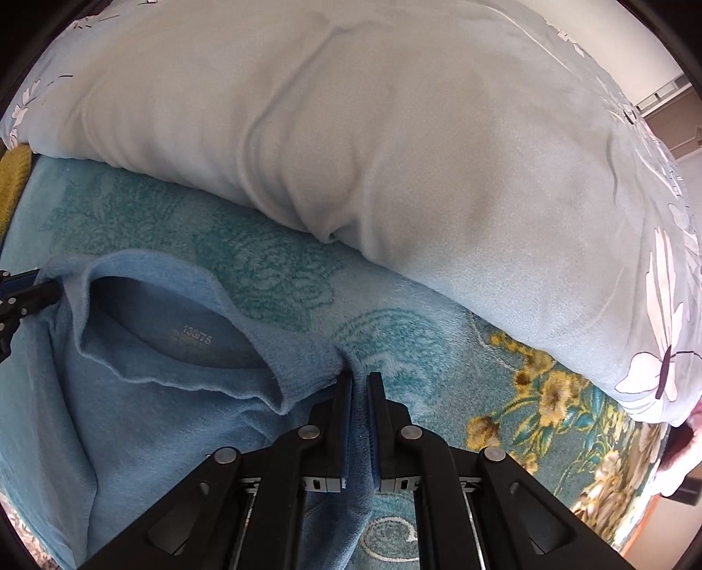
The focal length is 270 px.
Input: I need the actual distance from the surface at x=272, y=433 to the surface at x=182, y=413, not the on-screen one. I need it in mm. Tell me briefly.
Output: The direct distance between the surface at x=272, y=433 and the surface at x=182, y=413 works out to 52mm.
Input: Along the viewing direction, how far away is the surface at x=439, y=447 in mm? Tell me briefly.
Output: Relative to the camera, the surface at x=439, y=447 sits at a depth of 71mm.
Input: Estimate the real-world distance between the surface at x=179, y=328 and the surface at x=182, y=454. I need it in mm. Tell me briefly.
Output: The segment joining the surface at x=179, y=328 and the surface at x=182, y=454 has a length of 74mm.
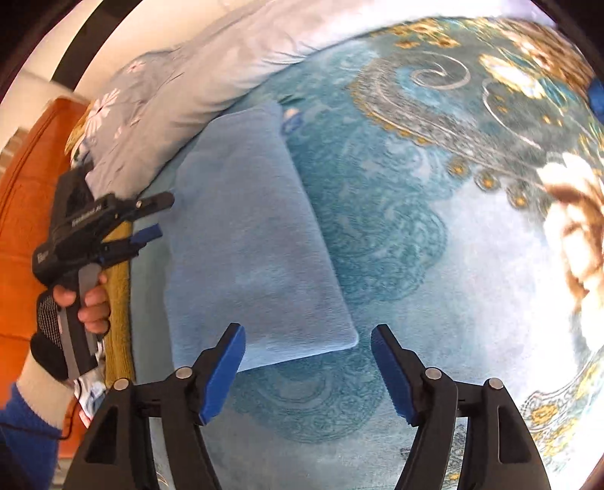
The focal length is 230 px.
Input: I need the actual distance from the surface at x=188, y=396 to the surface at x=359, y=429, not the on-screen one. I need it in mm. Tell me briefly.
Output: The direct distance between the surface at x=188, y=396 and the surface at x=359, y=429 works out to 124mm.
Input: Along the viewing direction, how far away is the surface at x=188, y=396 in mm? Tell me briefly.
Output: Relative to the camera, the surface at x=188, y=396 sits at a depth of 62mm.
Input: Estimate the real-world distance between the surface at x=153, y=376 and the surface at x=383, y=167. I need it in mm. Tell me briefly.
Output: The segment joining the surface at x=153, y=376 and the surface at x=383, y=167 has a length of 375mm.
